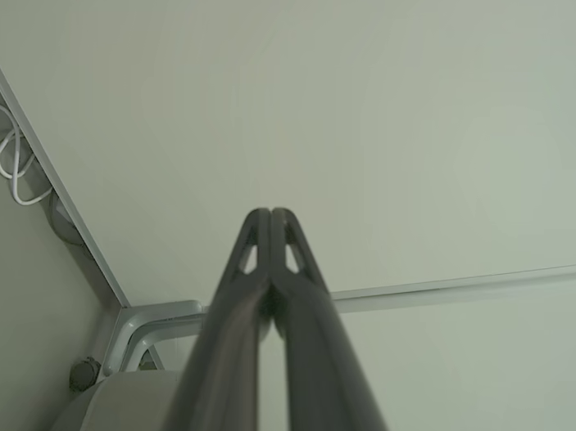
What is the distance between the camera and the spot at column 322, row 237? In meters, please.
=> 0.802m
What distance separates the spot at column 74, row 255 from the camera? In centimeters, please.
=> 86.1cm
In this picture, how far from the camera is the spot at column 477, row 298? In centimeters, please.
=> 90.4cm
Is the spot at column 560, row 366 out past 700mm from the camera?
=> Yes
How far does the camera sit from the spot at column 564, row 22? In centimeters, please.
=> 56.0cm
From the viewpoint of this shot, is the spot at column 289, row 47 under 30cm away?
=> No
